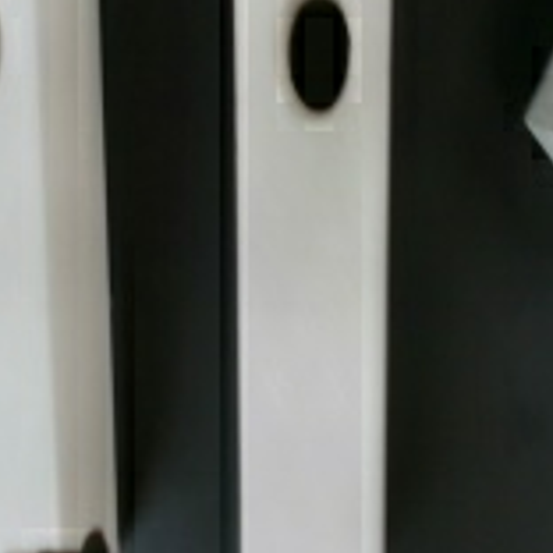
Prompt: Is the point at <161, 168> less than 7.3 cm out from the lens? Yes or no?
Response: No

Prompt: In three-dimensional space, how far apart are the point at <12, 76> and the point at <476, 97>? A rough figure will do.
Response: Approx. 10 cm

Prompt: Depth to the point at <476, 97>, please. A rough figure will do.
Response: Approx. 13 cm

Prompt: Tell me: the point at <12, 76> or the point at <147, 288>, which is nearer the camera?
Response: The point at <12, 76>

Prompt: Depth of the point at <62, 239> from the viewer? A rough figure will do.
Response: Approx. 13 cm

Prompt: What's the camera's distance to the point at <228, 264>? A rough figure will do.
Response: Approx. 15 cm

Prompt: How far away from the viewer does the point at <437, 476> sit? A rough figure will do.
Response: Approx. 14 cm

